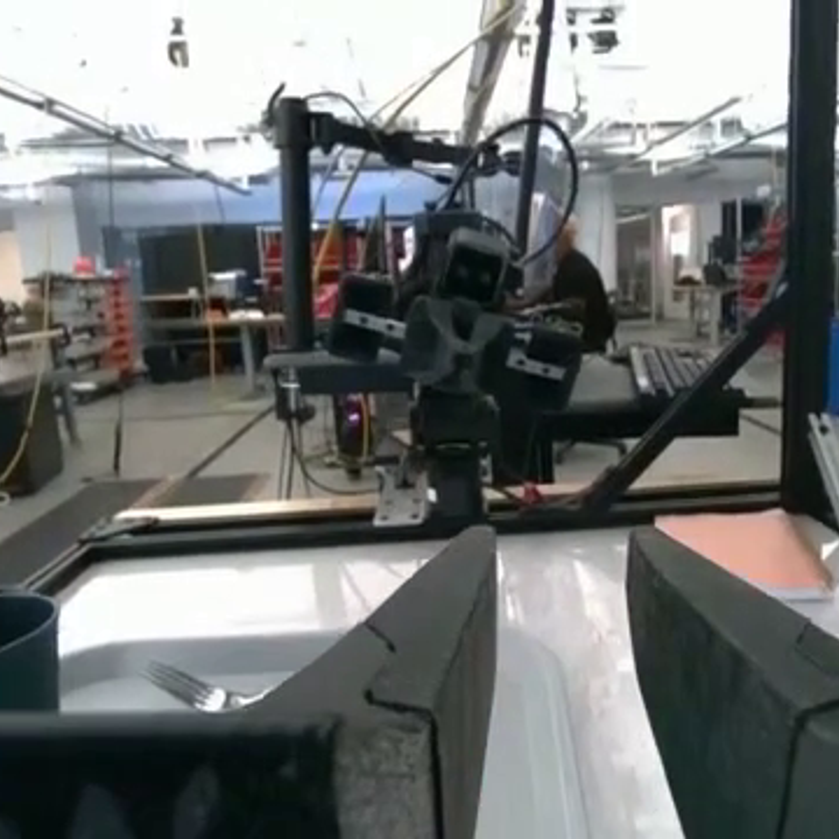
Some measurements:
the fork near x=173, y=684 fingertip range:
403mm
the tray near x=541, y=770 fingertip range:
297mm
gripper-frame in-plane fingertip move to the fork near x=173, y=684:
left: 198mm, down: 234mm
